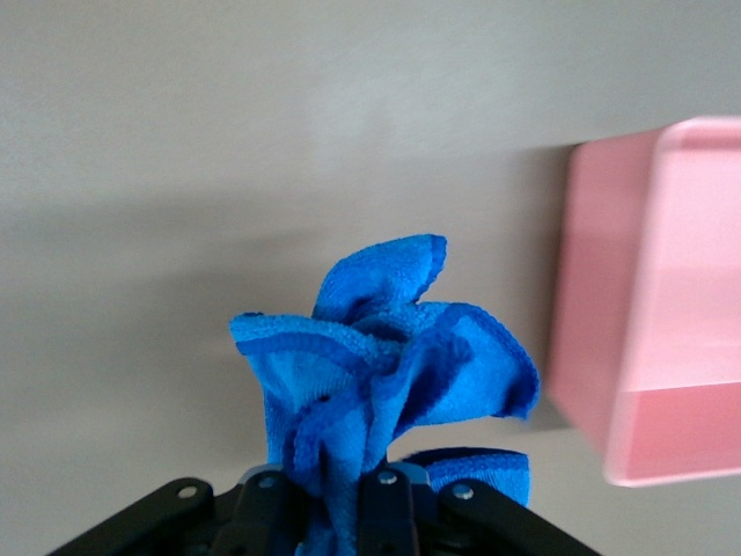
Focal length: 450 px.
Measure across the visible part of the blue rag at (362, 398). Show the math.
Actual size ≈ 8.9 cm
Endpoints: (268, 450), (500, 324)
Size in pixels = √((500 - 268)² + (450 - 324)²) = 264 px
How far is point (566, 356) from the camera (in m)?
0.35
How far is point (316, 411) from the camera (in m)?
0.13
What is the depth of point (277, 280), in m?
0.32
